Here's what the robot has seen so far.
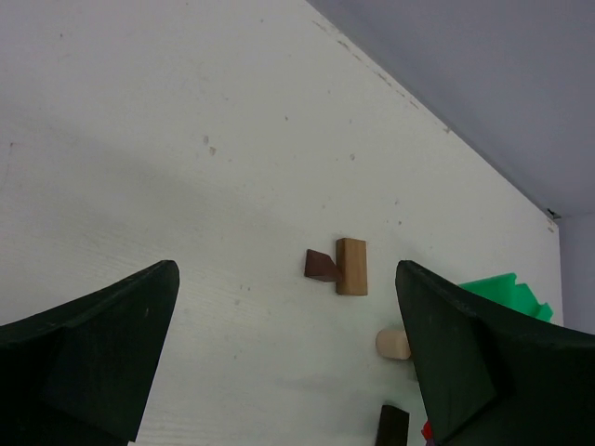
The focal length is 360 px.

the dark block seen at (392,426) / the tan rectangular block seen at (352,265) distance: 17.9 cm
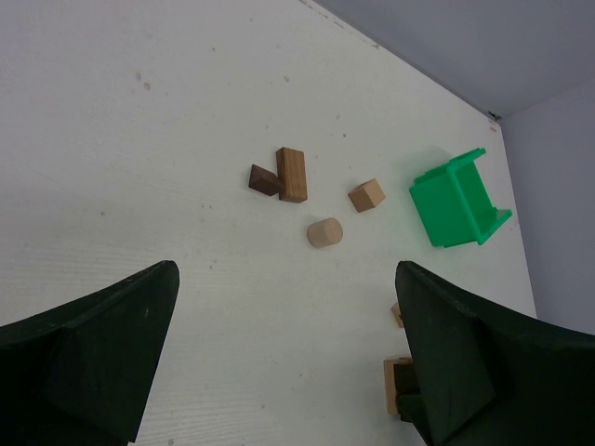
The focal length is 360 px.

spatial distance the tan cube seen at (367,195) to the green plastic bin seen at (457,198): 15.0 cm
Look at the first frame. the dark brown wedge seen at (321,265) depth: 36.0 cm
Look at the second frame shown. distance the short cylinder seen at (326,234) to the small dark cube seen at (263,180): 9.0 cm
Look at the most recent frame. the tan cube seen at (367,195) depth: 45.4 cm
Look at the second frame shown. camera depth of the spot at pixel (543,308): 75.5 cm
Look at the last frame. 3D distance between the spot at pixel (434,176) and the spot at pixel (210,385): 40.4 cm
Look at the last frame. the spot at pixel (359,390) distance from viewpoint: 41.8 cm
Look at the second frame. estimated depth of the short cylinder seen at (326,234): 39.6 cm
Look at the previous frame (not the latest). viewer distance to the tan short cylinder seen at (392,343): 39.6 cm
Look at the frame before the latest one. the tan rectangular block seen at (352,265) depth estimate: 38.3 cm
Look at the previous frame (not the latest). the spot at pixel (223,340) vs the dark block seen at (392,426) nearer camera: The spot at pixel (223,340)
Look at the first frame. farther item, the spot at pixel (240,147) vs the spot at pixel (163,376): The spot at pixel (240,147)
